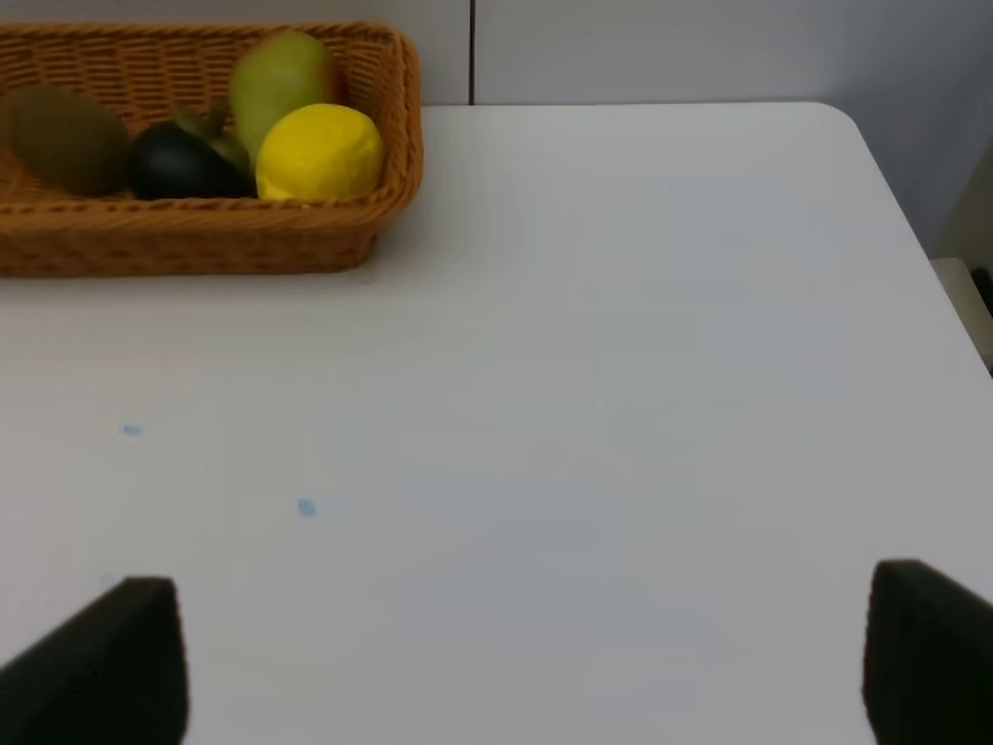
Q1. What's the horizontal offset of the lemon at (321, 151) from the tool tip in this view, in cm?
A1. Maybe 9.7cm left.

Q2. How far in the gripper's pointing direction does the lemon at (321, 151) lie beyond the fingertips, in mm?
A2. Approximately 417mm.

